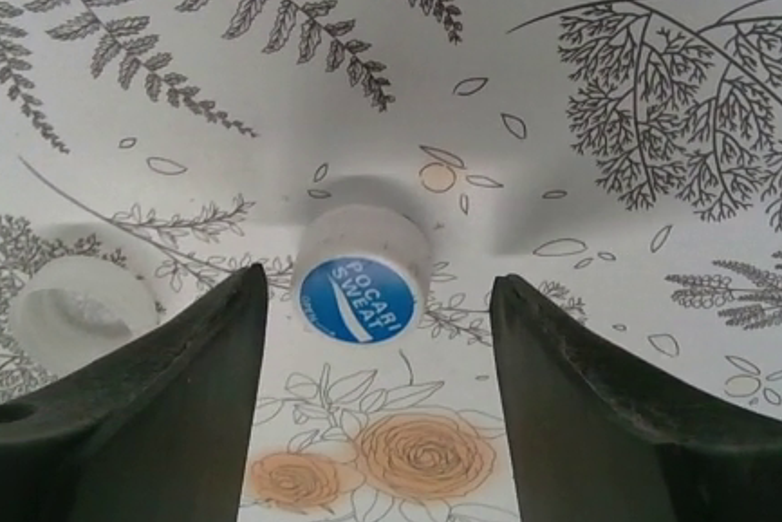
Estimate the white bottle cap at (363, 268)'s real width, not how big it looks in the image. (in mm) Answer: Roughly 29 mm.
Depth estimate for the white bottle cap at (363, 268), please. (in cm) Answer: Its depth is about 14.5 cm.
